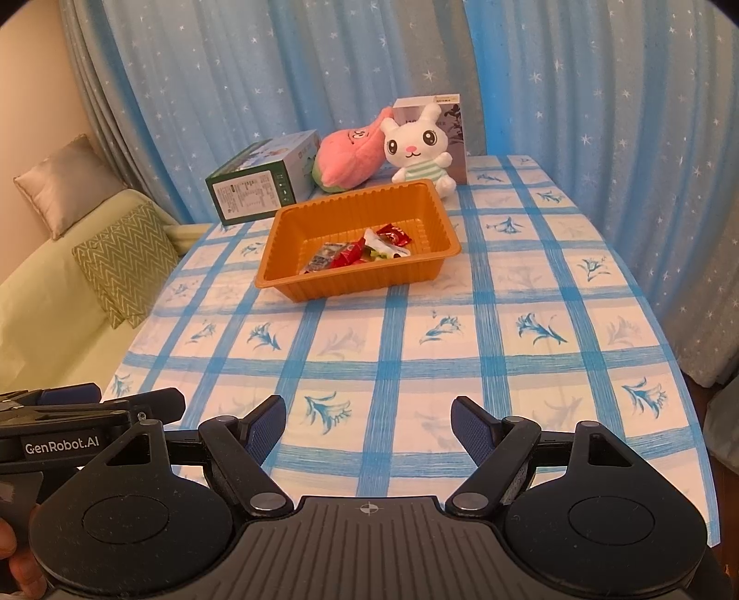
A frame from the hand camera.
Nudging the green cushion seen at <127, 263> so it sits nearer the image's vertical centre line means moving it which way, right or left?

right

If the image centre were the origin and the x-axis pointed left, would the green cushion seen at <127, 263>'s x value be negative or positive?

positive

